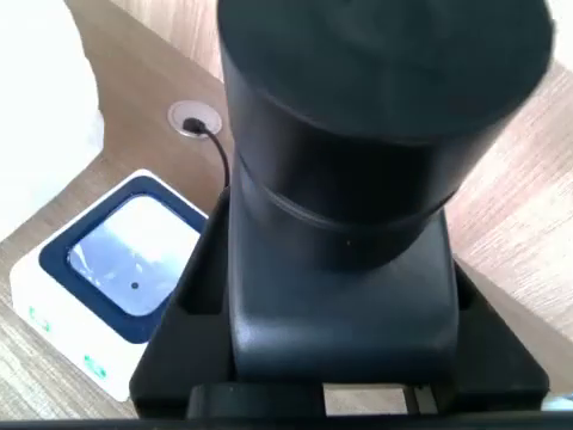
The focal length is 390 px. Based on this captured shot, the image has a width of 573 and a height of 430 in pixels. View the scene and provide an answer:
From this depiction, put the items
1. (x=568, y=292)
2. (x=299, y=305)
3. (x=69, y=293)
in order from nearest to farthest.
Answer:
1. (x=299, y=305)
2. (x=69, y=293)
3. (x=568, y=292)

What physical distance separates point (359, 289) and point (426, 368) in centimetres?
1.8

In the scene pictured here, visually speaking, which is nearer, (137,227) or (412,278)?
(412,278)

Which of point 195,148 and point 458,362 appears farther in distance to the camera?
point 195,148

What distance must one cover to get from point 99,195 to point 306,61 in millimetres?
322

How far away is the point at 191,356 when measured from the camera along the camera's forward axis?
0.243ft

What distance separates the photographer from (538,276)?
1.308ft

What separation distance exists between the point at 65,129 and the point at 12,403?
0.169 meters

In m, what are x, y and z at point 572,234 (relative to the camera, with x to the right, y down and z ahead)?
(0.257, 0.018, 0.358)

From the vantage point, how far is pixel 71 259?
223 millimetres

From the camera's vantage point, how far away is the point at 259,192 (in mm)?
58

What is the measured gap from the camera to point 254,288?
6.7 centimetres

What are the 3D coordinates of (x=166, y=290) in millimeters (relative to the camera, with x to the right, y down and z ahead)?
(-71, 45, 230)

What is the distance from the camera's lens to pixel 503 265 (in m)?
0.414

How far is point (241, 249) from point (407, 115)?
0.040 m

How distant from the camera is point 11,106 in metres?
0.237

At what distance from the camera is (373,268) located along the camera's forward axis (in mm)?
68
